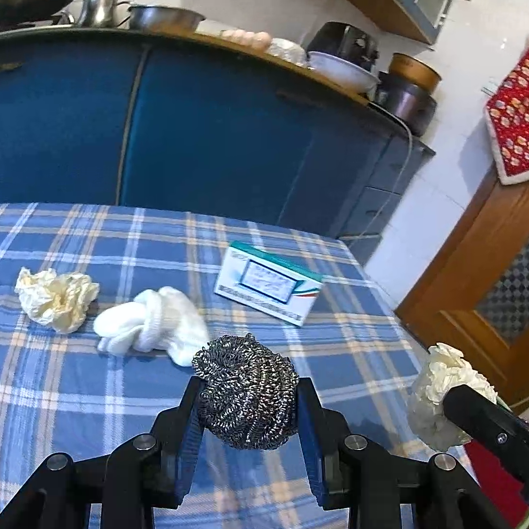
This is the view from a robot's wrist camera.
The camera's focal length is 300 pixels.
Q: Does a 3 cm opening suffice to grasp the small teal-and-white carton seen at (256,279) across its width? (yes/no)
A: No.
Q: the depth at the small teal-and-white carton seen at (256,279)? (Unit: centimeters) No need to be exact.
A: I'd say 26 cm.
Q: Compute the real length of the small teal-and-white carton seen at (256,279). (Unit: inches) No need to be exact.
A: Around 3 in, longest side.
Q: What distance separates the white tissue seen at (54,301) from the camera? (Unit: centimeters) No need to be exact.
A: Estimated at 17 cm.
